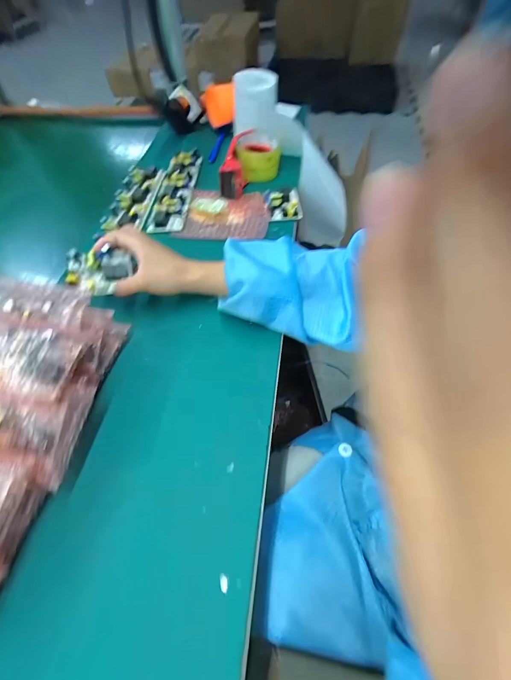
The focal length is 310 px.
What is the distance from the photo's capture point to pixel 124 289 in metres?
0.390

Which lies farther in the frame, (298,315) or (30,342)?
(298,315)

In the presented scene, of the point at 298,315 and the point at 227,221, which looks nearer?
the point at 298,315

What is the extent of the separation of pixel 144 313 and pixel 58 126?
0.873m

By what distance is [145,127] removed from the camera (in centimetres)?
83.7

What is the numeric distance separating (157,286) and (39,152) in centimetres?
93.9

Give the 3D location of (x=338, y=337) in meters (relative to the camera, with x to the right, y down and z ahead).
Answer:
(0.106, -0.004, 0.393)

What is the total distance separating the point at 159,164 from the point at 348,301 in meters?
0.705

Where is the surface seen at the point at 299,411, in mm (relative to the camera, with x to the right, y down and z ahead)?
(139, 226, 969)

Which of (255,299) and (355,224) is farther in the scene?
(355,224)

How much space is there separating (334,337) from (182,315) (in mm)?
211

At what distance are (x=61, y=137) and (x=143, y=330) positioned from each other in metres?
0.898

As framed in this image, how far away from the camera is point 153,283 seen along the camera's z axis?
15.53 inches

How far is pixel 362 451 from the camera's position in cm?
45.7

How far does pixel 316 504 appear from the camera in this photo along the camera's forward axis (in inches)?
16.41

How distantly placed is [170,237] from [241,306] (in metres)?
0.235

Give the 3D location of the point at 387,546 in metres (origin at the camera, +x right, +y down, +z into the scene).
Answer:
(0.159, 0.249, 0.370)

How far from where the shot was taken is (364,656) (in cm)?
33.9

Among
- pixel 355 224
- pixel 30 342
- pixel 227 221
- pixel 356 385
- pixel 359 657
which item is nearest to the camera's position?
pixel 30 342

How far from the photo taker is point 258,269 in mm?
372

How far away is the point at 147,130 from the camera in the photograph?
83.9 cm

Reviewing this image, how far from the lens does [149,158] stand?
0.806 metres

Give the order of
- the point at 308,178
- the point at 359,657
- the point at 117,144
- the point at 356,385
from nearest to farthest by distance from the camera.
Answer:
the point at 359,657 → the point at 308,178 → the point at 117,144 → the point at 356,385
